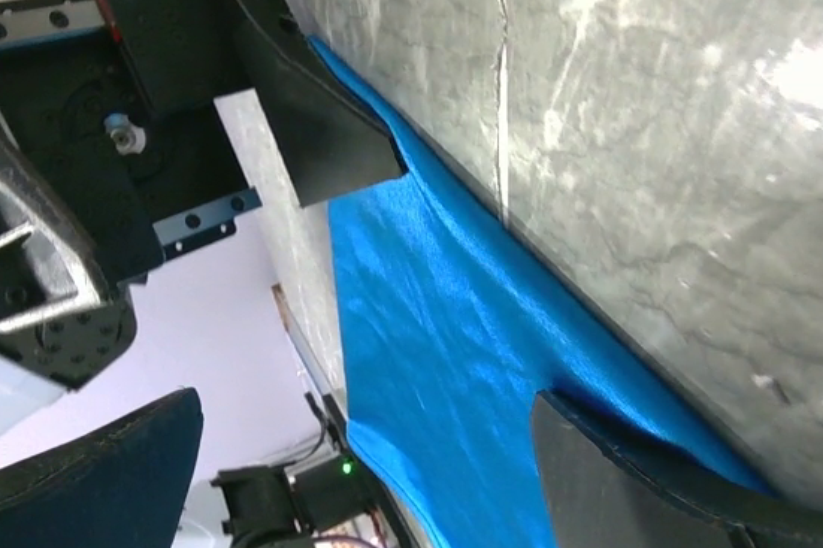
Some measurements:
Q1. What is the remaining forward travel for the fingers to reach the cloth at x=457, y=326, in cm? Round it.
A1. 4 centimetres more.

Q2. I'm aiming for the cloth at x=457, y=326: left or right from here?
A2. Right for the cloth at x=457, y=326.

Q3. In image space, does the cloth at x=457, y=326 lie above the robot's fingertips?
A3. Yes.

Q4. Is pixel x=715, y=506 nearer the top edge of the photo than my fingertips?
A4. No.

